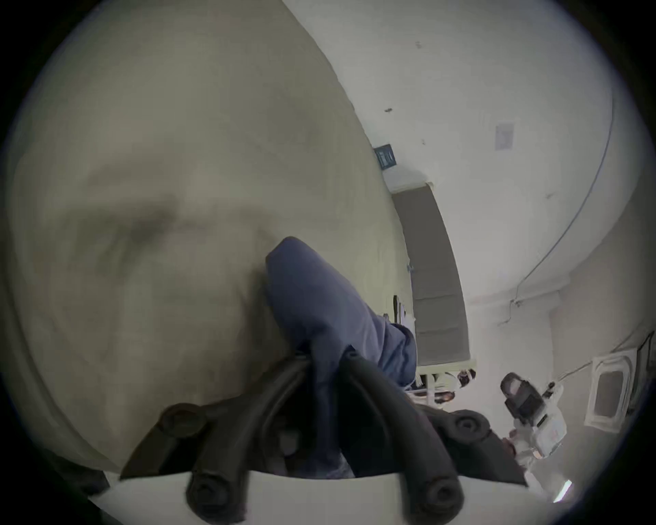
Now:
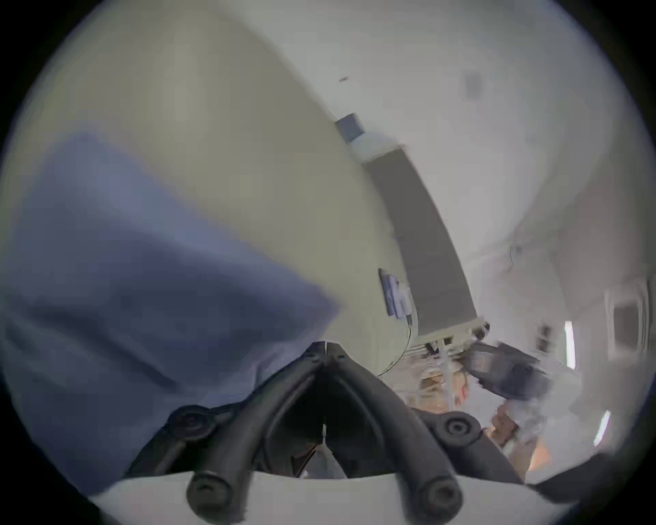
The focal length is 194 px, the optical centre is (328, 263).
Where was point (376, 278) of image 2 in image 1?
[390, 303]
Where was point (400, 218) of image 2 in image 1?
[417, 253]
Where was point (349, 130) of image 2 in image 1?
[382, 157]
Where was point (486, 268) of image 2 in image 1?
[484, 314]
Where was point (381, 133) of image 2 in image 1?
[413, 168]
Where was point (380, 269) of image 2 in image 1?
[395, 296]
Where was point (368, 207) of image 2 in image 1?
[392, 237]
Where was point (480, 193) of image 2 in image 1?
[493, 241]
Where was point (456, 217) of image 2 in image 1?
[466, 260]
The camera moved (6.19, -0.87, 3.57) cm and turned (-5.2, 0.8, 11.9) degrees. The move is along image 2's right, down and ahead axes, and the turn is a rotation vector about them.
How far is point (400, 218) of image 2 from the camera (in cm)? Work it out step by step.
In image 1: (417, 253)
Lens distortion: small
Corrected for the turn = (417, 253) rotated by (5.2, -0.8, -11.9) degrees = (409, 217)
Disparity in x = 409 − 400 = 9 px, too small to triangulate
Depth ≈ 95.2 cm
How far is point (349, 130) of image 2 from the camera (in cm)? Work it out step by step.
In image 1: (382, 157)
Lens distortion: too large to triangulate
Depth ≈ 102.0 cm
